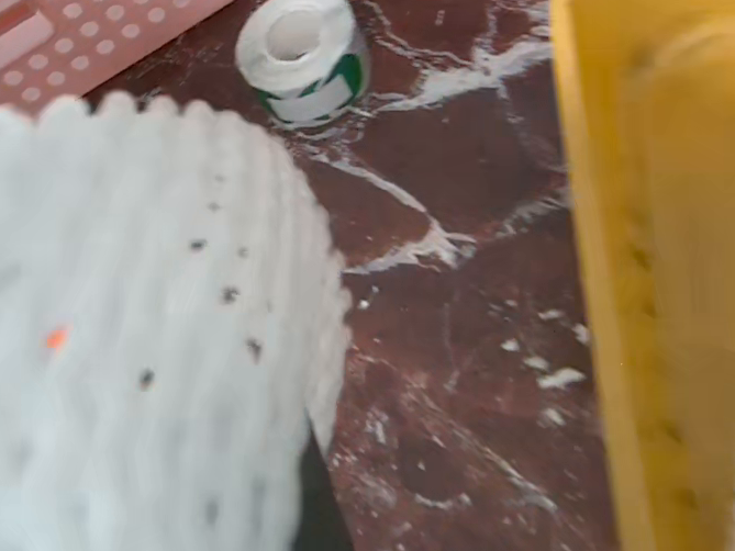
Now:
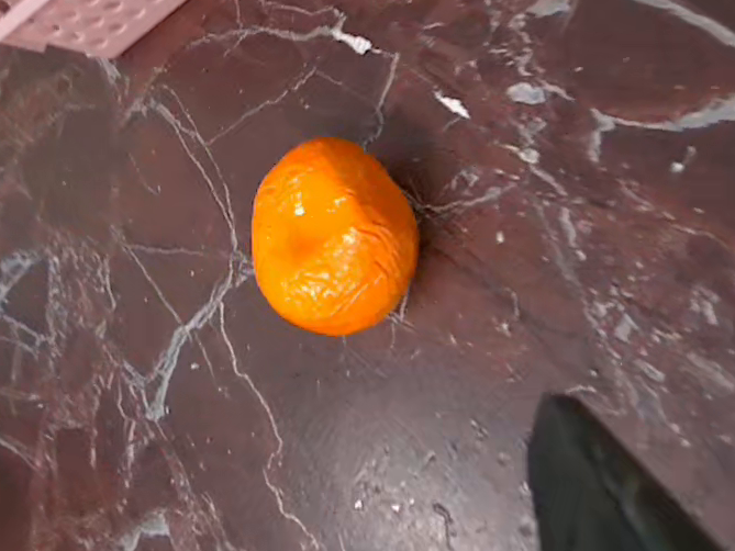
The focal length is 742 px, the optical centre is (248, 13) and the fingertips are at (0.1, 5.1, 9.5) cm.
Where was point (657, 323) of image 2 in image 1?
[338, 447]
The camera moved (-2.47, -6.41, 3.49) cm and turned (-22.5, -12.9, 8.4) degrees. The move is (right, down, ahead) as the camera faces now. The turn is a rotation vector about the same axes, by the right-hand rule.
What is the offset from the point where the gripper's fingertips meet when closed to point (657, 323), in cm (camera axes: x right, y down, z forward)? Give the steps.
In image 1: (338, 447)
Lens distortion: small
With the camera's turn undone = (338, 447) rotated by (22.5, 12.9, -8.4) degrees = (532, 101)
Parallax in y = 101 − 323 = -222 px
Pixels from centre = 101 − 13 = 88 px
Depth = (focal length × move down − pixels from centre × move ahead) / parallax = (742 × (-6.41) − 88 × 3.49) / (-222) = (-4756.22 − 307.12) / (-222) = -5063.34 / (-222) = 22.8 cm
Right of the camera ≈ 12.6 cm
Down from the camera ≈ 8.9 cm
From the fingertips = (right, down, depth) − fingertips = (12.6, 8.9, 22.8) − (0.1, 5.1, 9.5) = (12.5, 3.8, 13.3) cm
Between the fingers? no
